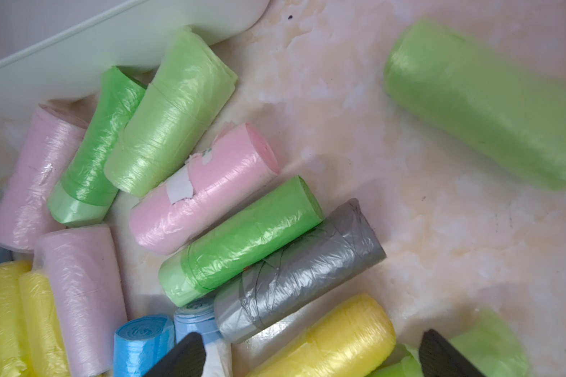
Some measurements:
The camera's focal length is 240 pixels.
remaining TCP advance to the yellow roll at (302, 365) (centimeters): 5.0
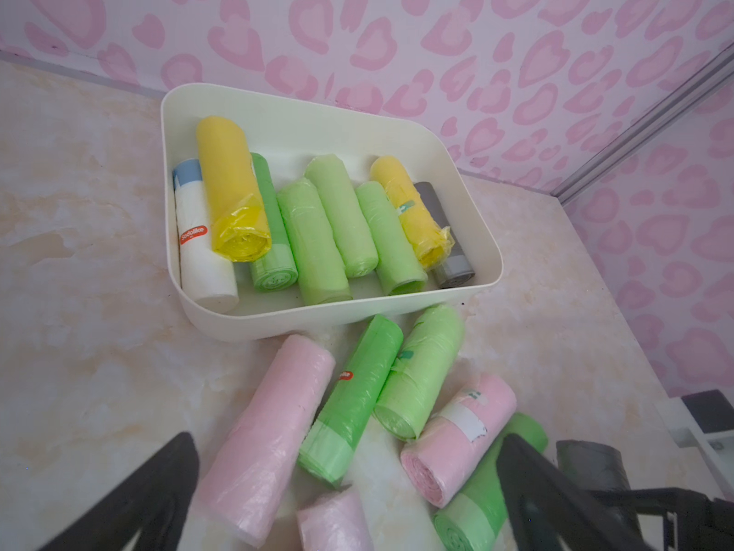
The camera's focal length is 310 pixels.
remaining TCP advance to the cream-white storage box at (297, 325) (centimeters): 16.6
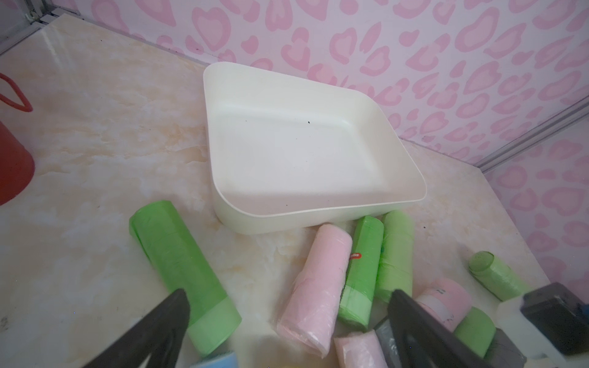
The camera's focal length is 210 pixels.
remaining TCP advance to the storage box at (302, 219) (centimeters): 15.4
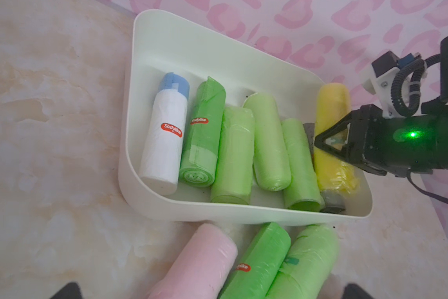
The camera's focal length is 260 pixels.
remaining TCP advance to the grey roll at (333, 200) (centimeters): 25.0
